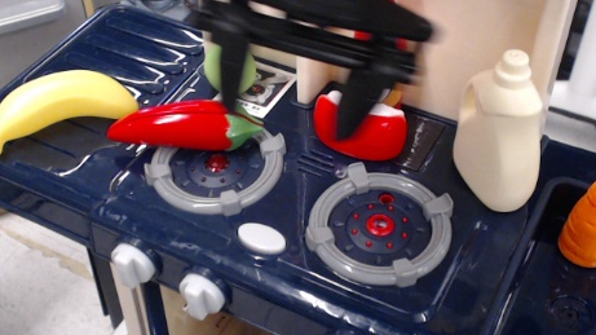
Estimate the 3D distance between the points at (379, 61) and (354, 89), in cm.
2.0
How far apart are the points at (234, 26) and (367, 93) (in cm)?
6.5
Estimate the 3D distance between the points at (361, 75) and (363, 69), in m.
0.004
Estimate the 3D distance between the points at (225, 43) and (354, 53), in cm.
5.6
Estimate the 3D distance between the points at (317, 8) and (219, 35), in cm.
4.3
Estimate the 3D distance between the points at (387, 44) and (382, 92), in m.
0.021
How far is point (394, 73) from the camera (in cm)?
33.9
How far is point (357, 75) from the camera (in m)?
0.350
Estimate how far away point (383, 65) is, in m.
0.334
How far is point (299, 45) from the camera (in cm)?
34.1
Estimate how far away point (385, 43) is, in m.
0.336
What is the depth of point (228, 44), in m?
0.331
